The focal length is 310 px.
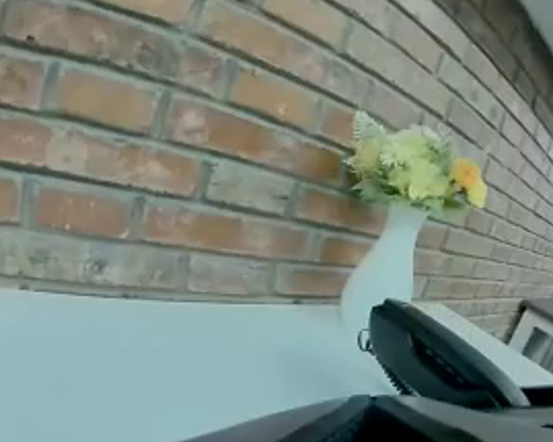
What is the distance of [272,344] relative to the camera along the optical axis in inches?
13.95

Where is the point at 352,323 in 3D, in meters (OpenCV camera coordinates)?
(0.102, 0.145, 0.409)

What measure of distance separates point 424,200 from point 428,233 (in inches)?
9.00

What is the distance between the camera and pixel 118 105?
1.026 ft

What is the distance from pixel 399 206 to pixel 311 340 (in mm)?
211

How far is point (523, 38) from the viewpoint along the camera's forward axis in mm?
491

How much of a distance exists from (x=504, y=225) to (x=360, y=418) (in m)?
0.806

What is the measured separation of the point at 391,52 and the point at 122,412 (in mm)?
519

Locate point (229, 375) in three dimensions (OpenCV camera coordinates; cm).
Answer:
(-5.1, 14.8, 28.8)

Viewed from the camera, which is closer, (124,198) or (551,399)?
(551,399)

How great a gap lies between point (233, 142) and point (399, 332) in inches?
10.81

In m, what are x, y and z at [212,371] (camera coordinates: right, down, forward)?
(-0.067, 0.143, 0.289)

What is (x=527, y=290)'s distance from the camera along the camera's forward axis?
0.871 meters

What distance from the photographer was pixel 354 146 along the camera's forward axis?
0.428 meters

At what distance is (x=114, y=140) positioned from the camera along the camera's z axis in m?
0.321

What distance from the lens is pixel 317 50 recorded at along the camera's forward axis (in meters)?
0.368

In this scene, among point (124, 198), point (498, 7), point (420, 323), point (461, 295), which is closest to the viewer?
point (420, 323)

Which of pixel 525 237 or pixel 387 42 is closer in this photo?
pixel 387 42

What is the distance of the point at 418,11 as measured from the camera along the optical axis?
15.62 inches

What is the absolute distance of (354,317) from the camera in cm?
40.7

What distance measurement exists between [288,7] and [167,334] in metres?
0.392

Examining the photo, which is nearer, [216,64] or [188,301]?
[216,64]

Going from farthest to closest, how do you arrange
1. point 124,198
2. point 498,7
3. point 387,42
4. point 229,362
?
point 498,7 → point 387,42 → point 124,198 → point 229,362
